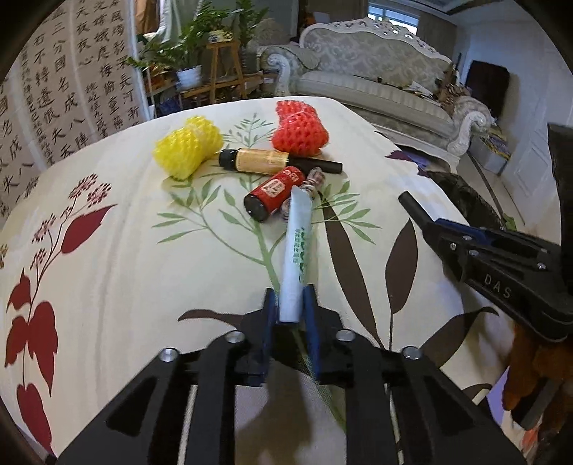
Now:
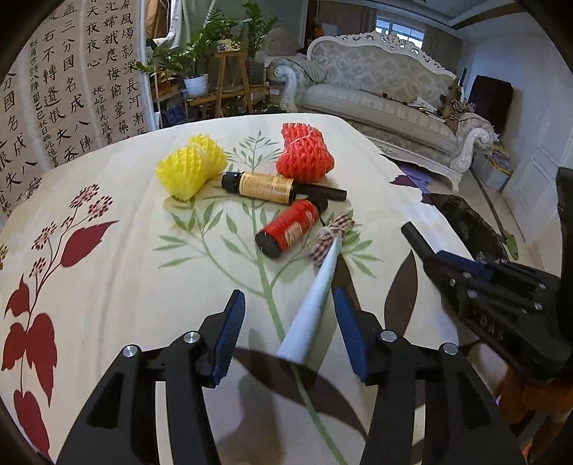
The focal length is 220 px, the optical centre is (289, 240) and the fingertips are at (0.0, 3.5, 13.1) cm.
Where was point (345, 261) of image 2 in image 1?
[344, 228]
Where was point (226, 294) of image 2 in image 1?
[227, 264]
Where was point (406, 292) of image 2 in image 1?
[407, 257]
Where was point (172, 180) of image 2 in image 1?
[169, 161]
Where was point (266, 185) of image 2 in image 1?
[262, 159]
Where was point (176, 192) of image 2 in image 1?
[174, 172]
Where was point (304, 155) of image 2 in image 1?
[299, 129]
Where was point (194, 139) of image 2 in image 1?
[190, 120]
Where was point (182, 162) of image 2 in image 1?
[179, 142]
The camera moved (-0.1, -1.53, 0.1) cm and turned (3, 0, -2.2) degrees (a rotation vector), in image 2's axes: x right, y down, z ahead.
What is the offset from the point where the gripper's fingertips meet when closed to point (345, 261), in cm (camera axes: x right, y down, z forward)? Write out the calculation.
Same point in image 1: (344, 228)
Lens distortion: small
With the camera's turn undone = (344, 228) rotated by (-3, 0, 2.2) degrees = (344, 242)
Shift in y = 242 − 261 = -19 px
Pixels from centre = 242 − 240 = 2 px
Depth = (focal length × move down − pixels from centre × move ahead) / shift = (220 × (-1.53) − 2 × 0.1) / (-19) = (-336.6 − 0.2) / (-19) = -336.8 / (-19) = 17.7 cm
Right of the camera = (x − centre x) × depth / focal length = (345 − 289) × 17.7 / 220 = 4.5 cm
Down from the camera = (y − centre y) × depth / focal length = (261 − 240) × 17.7 / 220 = 1.7 cm
From the fingertips = (right, down, depth) − fingertips = (4.5, 1.7, 17.7) − (0.0, 3.5, 13.1) = (4.5, -1.8, 4.6) cm
Between the fingers? no
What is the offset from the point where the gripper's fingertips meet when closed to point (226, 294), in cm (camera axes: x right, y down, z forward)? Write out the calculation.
Same point in image 1: (227, 264)
Lens distortion: too large to triangulate
Depth by eye ≈ 14.2 cm
Right of the camera ≈ -4.3 cm
Down from the camera ≈ 3.6 cm
From the fingertips = (right, down, depth) − fingertips = (-4.3, 3.6, 14.2) − (0.0, 3.5, 13.1) = (-4.3, 0.1, 1.1) cm
Between the fingers? maybe
